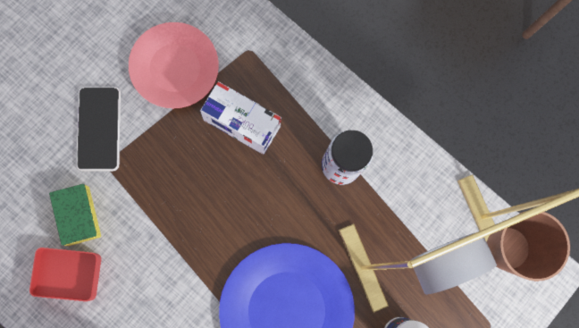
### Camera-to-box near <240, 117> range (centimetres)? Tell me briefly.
115.9 centimeters from the camera.

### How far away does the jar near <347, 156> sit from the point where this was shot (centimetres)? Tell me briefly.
Somewhere near 108.1 centimeters.

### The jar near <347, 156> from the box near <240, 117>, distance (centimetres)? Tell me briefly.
I get 20.7 centimeters.

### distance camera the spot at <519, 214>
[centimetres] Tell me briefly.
The camera is 83.4 centimeters from the spot at <519, 214>.

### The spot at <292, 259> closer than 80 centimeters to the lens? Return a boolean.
False

